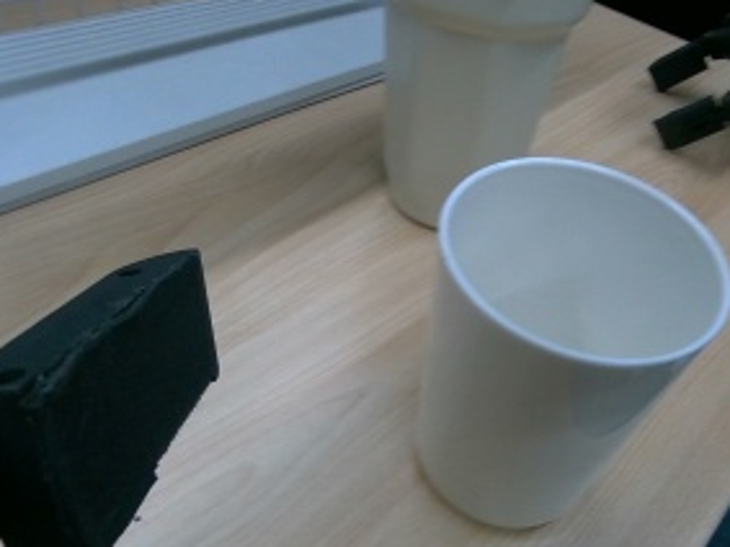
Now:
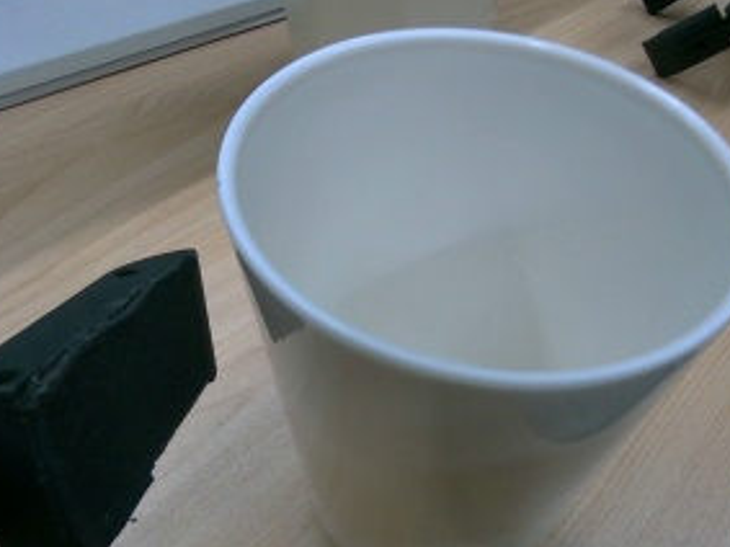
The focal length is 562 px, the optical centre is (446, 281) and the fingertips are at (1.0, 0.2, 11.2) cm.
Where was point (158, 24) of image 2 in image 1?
[265, 94]
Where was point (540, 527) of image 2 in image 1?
[580, 488]
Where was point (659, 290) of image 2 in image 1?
[670, 321]
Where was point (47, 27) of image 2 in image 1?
[180, 95]
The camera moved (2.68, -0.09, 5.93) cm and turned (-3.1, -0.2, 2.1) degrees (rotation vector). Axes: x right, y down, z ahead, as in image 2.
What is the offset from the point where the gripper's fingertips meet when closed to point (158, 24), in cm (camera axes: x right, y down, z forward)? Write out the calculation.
Match in image 1: (265, 94)
Lens distortion: small
Without the rotation = (265, 94) rotated by (3.1, 0.2, -2.1) degrees = (256, 67)
Shift in x = 256 - 158 = 98 px
Pixels from centre = 256 - 446 = -190 px
Depth = (focal length · move right - pixels from centre · move ahead) / shift = (562 · 2.68 - (-190) · 5.93) / 98 = (1506.16 - (-1126.7)) / 98 = 2632.86 / 98 = 26.9 cm
Right of the camera ≈ -13.9 cm
Down from the camera ≈ -12.5 cm
Offset = (right, down, depth) - fingertips = (-13.9, -12.5, 26.9) - (1.0, 0.2, 11.2) = (-14.9, -12.7, 15.7) cm
If I closed now, would that point be between the fingertips? no
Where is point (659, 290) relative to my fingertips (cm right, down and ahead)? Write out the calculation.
Match in image 1: (670, 321)
Lens distortion: small, but the parallax is too slight for a reliable depth
Estimated depth ≈ 9.4 cm
Right of the camera = (x - centre x) · depth / focal length = (659 - 446) · 9.4 / 562 = 3.6 cm
Down from the camera = (y - centre y) · depth / focal length = (290 - 281) · 9.4 / 562 = 0.2 cm
Offset = (right, down, depth) - fingertips = (3.6, 0.2, 9.4) - (1.0, 0.2, 11.2) = (2.6, 0.0, -1.8) cm
If I closed now, would that point be between the fingertips? maybe
